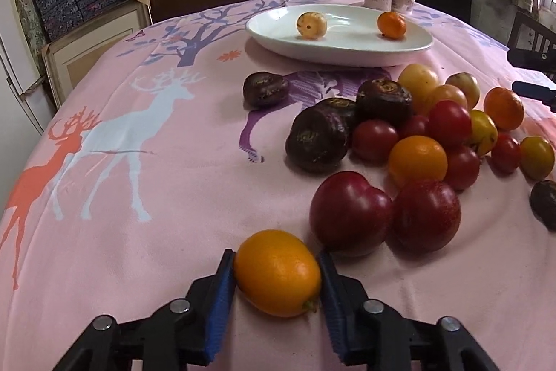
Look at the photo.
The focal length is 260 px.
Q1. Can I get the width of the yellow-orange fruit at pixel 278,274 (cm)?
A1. 3.6

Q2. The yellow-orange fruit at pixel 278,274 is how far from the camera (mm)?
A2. 98

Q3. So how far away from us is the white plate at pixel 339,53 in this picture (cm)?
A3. 22.1

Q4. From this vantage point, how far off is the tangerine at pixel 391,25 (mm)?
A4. 292

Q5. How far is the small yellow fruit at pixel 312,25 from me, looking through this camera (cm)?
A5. 28.1

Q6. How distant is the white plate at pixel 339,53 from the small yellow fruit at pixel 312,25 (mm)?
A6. 99

